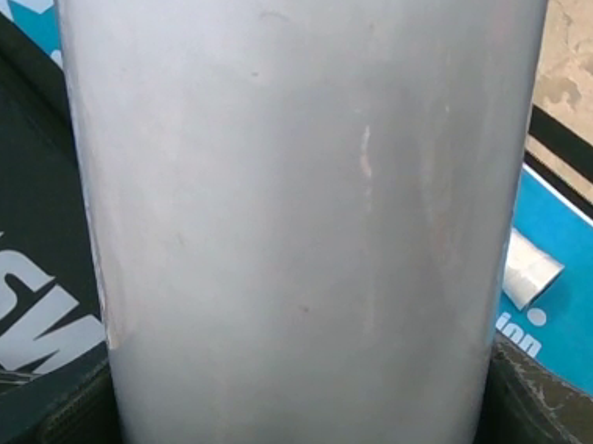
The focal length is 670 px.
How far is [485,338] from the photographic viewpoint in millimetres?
93

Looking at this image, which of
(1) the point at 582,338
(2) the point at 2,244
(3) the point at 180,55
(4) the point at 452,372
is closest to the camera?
(3) the point at 180,55

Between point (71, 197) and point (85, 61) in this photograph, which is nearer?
point (85, 61)

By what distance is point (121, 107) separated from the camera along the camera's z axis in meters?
0.072

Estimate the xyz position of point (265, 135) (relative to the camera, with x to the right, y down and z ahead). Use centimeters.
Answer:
(-0.3, -0.8, 6.6)

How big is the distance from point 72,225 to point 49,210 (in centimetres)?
1.7

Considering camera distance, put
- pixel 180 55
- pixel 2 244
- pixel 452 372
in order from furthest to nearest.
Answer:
pixel 2 244, pixel 452 372, pixel 180 55

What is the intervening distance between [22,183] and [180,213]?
0.355 meters

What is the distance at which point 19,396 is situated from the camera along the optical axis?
0.100 metres

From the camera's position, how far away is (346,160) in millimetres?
68

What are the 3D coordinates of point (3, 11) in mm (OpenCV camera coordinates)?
(-190, -137, 454)

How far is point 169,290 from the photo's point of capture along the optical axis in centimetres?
7.9

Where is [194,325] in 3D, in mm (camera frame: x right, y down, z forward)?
(-12, 12, 79)

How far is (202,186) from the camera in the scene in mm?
71

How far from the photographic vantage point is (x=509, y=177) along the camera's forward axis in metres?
0.081

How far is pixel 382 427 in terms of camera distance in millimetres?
85

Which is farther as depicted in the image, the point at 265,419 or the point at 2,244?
the point at 2,244

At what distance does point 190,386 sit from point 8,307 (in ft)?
1.053

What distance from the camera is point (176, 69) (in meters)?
0.066

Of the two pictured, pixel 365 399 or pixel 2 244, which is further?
pixel 2 244

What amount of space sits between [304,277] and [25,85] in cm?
39.6
